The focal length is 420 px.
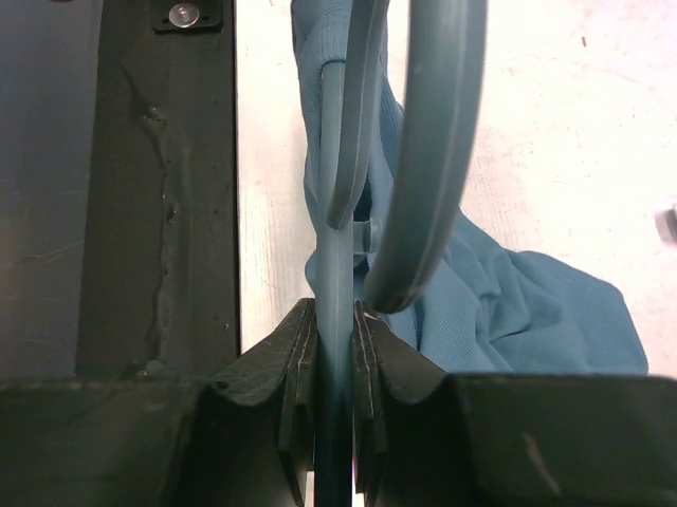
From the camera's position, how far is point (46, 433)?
30mm

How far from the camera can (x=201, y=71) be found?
405 millimetres

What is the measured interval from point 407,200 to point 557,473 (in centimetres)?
3.2

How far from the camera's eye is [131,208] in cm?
36.9

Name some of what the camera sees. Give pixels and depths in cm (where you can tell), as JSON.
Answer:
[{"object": "curved hook", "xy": [433, 157], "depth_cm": 4.8}, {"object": "thin dark teal hanger", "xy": [334, 264]}]

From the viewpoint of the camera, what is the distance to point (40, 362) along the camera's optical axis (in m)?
0.34

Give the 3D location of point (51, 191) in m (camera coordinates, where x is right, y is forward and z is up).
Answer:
(-0.259, 0.374, 0.055)

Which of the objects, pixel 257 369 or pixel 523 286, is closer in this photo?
pixel 257 369

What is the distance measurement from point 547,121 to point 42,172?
47.2cm

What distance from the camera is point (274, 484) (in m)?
0.06

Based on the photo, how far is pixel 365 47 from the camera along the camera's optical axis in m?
0.08

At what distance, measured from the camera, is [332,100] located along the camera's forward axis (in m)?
0.12

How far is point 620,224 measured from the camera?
362 millimetres

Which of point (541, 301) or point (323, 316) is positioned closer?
point (323, 316)

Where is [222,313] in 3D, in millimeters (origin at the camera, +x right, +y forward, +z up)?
(-94, 345, -51)

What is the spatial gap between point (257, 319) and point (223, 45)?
27.6 centimetres

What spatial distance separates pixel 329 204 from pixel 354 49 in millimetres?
42

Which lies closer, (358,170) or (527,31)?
(358,170)
